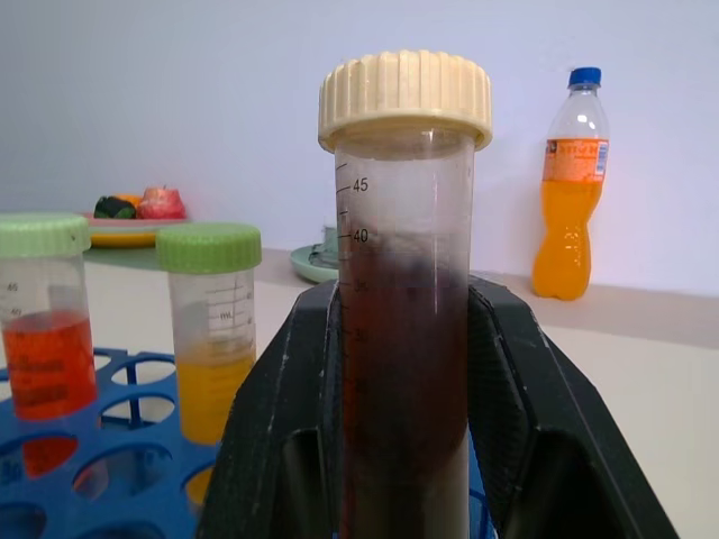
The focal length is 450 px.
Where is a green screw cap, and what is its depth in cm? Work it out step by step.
Position in the image: (196, 247)
Edges: (156, 248), (260, 248)
Size in the image = 260 - 156 = 104 px
Actual size ≈ 3.3 cm
Depth = focal length * actual size / size in the image = 450 * 3.3 / 104 = 14.3 cm
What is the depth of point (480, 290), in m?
0.087
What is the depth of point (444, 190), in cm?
8.0
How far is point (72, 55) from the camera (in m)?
0.809
